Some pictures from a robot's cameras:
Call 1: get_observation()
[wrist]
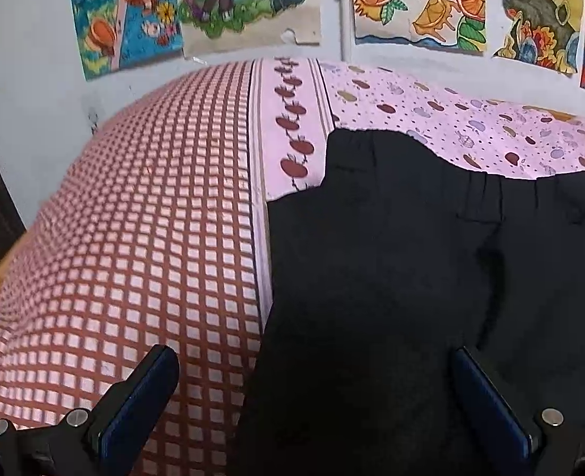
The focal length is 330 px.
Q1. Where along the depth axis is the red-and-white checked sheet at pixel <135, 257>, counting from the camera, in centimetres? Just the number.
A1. 15.2

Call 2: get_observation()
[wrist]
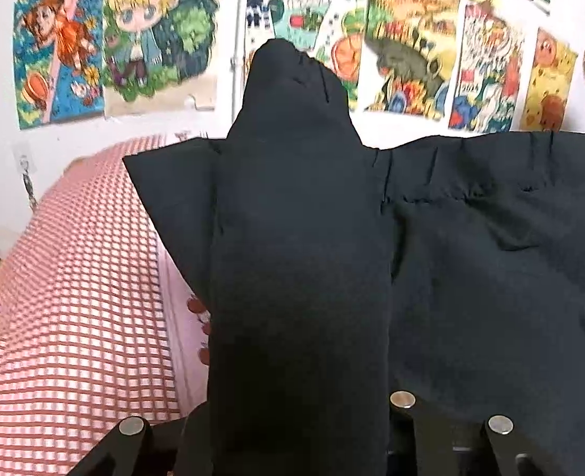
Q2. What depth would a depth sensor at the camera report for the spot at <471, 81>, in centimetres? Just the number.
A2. 70.5

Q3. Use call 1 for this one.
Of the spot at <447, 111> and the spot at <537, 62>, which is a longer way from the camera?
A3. spot at <537, 62>

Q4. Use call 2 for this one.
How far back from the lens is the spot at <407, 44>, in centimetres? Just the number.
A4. 62.7

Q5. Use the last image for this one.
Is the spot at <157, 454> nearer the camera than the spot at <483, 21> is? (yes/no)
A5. yes

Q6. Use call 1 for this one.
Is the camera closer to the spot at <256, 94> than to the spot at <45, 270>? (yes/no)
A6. no

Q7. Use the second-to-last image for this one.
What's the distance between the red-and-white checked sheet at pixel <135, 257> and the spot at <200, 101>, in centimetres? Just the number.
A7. 15.9

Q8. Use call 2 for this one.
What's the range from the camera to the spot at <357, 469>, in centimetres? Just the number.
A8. 6.2

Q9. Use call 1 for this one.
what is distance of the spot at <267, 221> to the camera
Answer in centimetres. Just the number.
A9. 18.5

